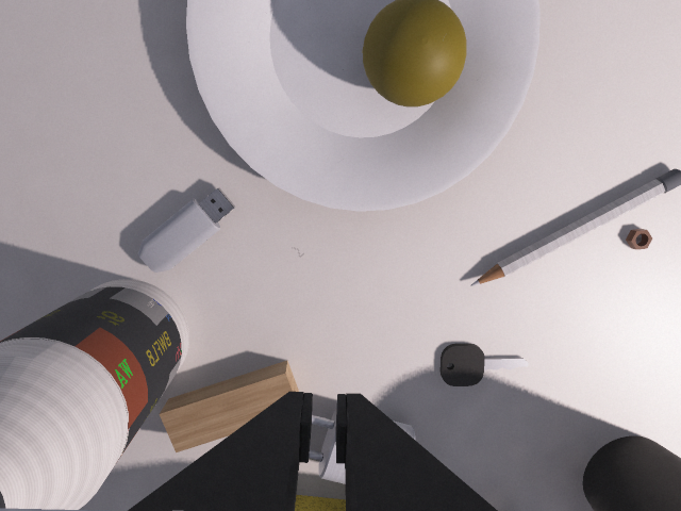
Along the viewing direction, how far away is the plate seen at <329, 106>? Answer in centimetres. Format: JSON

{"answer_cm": 22.7}

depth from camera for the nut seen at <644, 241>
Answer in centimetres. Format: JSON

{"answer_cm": 24.8}

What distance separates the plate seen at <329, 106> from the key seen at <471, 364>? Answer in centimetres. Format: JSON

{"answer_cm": 14.8}

